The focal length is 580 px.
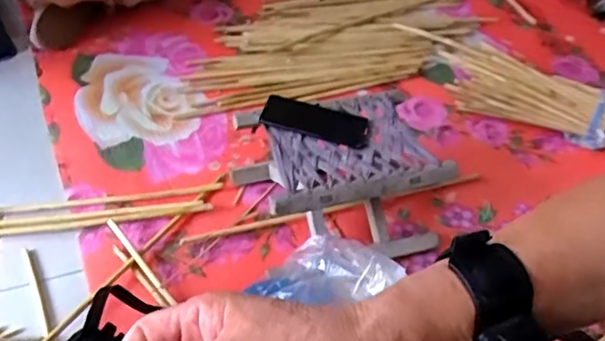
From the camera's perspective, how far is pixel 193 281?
0.87 metres

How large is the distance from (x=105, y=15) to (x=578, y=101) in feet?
3.44

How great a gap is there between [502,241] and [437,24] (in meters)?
1.25

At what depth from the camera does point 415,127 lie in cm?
120.0

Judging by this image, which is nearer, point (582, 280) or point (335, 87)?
point (582, 280)

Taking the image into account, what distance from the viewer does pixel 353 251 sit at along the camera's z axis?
0.80 metres

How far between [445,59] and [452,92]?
4.89 inches

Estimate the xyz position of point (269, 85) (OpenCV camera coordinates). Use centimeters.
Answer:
(-7.0, -18.2, 125.2)

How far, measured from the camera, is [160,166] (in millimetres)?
1047

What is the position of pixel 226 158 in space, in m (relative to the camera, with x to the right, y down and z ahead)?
(-0.139, -0.021, 1.067)

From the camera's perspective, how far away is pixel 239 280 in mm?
898

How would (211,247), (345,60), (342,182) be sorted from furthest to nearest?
(345,60) > (211,247) > (342,182)

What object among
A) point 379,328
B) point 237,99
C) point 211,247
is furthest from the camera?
point 237,99

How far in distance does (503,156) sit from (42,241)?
0.86 meters

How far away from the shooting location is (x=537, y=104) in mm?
1215

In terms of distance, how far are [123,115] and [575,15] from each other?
1276 mm

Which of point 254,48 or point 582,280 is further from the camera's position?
point 254,48

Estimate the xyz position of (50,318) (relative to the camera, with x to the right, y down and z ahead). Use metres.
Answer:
(-0.362, 0.213, 0.837)

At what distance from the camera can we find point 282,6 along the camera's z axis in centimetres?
142.6

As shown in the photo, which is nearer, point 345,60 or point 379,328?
point 379,328

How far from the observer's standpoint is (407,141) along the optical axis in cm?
90.7

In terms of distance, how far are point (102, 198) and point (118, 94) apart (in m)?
0.27

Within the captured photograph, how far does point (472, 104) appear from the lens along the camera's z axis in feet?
4.08
